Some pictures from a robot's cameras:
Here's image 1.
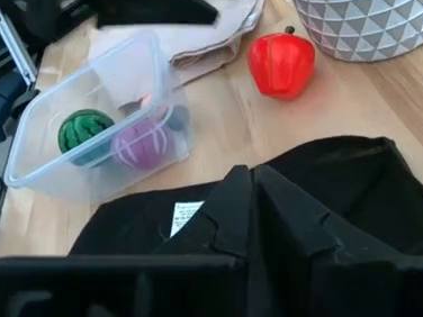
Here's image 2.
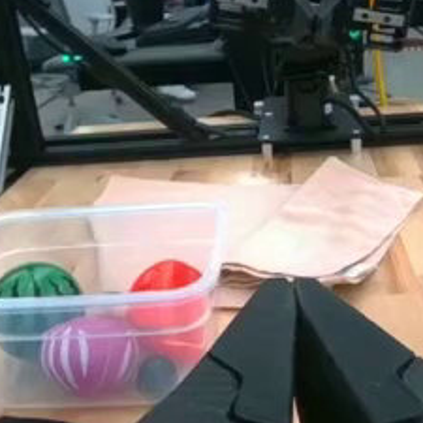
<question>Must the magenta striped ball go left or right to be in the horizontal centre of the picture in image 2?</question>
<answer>right</answer>
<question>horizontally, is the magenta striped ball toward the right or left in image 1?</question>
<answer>left</answer>
